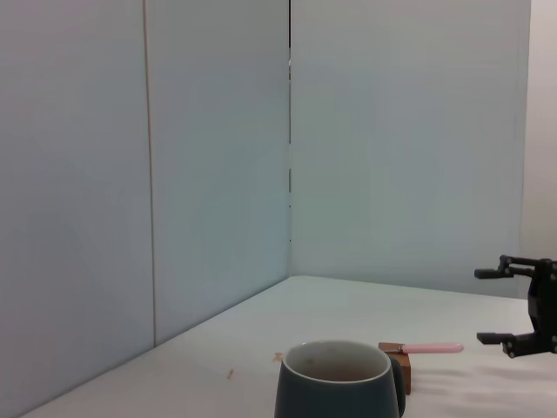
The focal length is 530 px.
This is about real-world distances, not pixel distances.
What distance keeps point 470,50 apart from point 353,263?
0.41 meters

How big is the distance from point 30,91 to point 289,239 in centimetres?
60.3

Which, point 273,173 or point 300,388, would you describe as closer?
point 300,388

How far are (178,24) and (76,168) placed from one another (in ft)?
0.84

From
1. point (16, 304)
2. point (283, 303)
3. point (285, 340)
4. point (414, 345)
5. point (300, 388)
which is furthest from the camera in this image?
point (283, 303)

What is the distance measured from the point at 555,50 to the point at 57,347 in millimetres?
1418

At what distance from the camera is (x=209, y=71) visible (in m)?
0.75

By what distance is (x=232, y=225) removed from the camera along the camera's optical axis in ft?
2.69

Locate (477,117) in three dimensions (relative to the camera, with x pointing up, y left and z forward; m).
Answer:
(0.153, -0.336, 0.878)

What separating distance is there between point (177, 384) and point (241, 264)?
0.31 meters

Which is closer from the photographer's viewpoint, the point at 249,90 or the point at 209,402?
the point at 209,402

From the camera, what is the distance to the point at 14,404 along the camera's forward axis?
48.5cm

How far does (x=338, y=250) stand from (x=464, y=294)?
0.23 metres

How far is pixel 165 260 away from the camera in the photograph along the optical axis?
2.207ft

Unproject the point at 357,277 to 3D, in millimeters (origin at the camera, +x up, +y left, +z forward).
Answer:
(-122, -156, 975)

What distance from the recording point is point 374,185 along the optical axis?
0.95m

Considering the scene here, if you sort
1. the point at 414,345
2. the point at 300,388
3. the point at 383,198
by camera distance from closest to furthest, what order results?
the point at 300,388 → the point at 414,345 → the point at 383,198

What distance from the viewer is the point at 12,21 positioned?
0.47 meters

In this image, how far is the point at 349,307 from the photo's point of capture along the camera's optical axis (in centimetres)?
80.7

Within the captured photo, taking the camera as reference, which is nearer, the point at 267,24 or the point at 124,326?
the point at 124,326

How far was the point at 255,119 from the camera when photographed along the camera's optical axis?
872 mm

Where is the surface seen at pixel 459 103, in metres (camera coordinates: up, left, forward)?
(0.179, -0.309, 0.886)

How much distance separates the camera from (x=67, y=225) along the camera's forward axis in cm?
53.1
